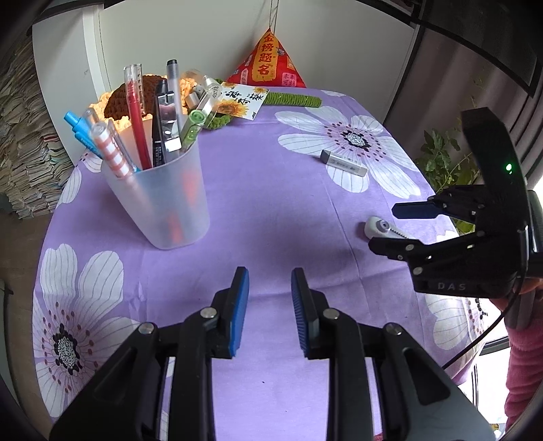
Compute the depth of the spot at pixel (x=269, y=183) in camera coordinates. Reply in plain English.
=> Judging by eye, the spot at pixel (x=269, y=183) is 9.0 inches from the camera.
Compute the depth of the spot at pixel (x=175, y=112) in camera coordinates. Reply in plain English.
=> Judging by eye, the spot at pixel (x=175, y=112) is 3.8 inches from the camera.
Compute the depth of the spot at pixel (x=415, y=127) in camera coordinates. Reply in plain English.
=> Judging by eye, the spot at pixel (x=415, y=127) is 25.3 inches from the camera.
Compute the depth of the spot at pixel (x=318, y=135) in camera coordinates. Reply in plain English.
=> Judging by eye, the spot at pixel (x=318, y=135) is 11.8 inches from the camera.
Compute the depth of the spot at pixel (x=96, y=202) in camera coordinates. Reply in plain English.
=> Judging by eye, the spot at pixel (x=96, y=202) is 7.4 inches from the camera.
